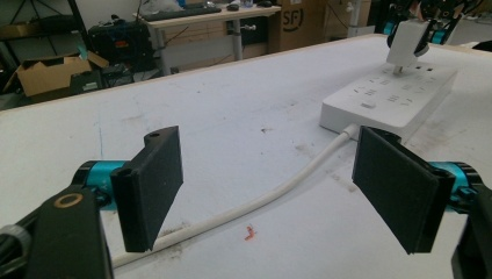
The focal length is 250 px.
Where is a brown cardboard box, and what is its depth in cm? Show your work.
Location: (296, 23)
Opposite edges: (269, 26), (323, 26)
Apparent size = 323 - 269 = 54 px
Physical size: about 56.5 cm
Depth = focal length * physical size / apparent size = 250 * 56.5 / 54 = 261.6 cm
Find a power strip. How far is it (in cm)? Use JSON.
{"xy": [388, 101], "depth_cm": 27.0}
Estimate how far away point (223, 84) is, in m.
0.42
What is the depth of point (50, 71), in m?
1.89
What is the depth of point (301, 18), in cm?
249.3
